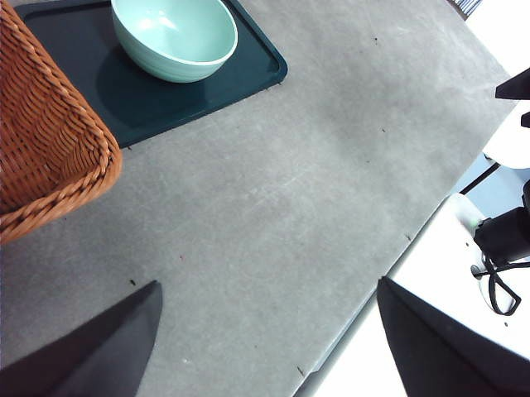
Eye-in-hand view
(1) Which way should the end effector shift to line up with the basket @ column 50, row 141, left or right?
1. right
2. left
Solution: 2. left
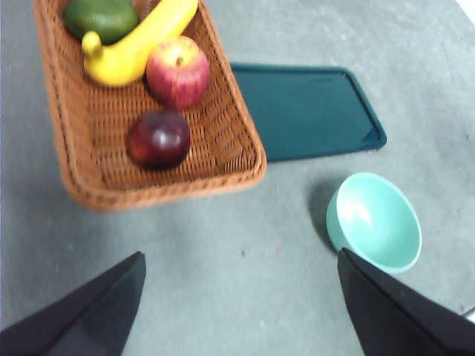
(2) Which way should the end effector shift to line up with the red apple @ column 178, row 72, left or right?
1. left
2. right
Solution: 1. left
